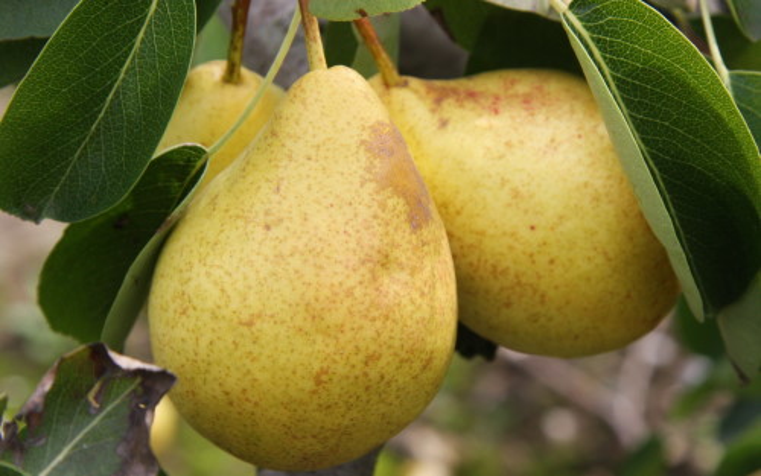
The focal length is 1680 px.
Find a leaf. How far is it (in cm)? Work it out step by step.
Position in the image: (111, 248)
Endpoints: (50, 326), (191, 146)
Span in the image = sqrt((191 - 50)**2 + (326 - 146)**2) = 229 px
Real span ~ 5.7 cm
Distance = focal length * real span / span in the image = 1680 * 5.7 / 229 = 41.8 cm
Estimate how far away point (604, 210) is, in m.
0.405
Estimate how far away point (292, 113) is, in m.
0.398
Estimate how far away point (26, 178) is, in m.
0.393
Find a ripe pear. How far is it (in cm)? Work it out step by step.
Position in the image: (309, 286)
Endpoints: (273, 466), (349, 70)
Span in the image = sqrt((349 - 273)**2 + (466 - 70)**2) = 403 px
Real span ~ 9.2 cm
Distance = focal length * real span / span in the image = 1680 * 9.2 / 403 = 38.4 cm
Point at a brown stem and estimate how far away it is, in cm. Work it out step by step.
Position in the image: (378, 52)
Endpoints: (359, 19), (394, 85)
Span in the image = sqrt((394 - 359)**2 + (85 - 19)**2) = 75 px
Real span ~ 1.9 cm
Distance = focal length * real span / span in the image = 1680 * 1.9 / 75 = 42.6 cm
